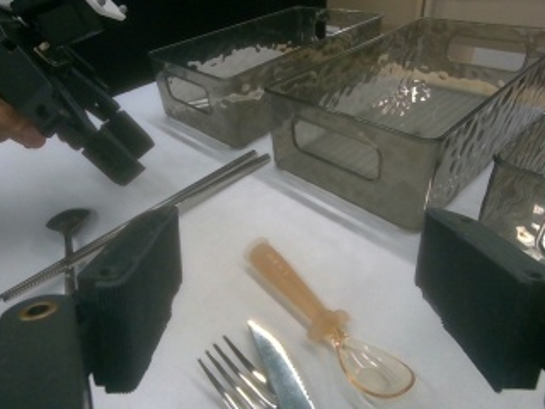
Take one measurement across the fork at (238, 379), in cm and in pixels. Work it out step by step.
Real span ≈ 2.2 cm
Endpoints: (219, 392), (256, 367)
Apparent span = √((256 − 219)² + (392 − 367)²) = 45 px
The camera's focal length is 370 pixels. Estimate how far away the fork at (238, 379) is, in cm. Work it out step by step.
Distance from the camera = focal length × real span / apparent span = 370 × 2.2 / 45 = 18.1 cm
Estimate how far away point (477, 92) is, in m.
0.427
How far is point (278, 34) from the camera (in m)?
0.551
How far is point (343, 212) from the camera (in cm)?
29.2
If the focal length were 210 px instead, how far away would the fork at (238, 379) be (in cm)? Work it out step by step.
Distance from the camera = focal length × real span / apparent span = 210 × 2.2 / 45 = 10.3 cm
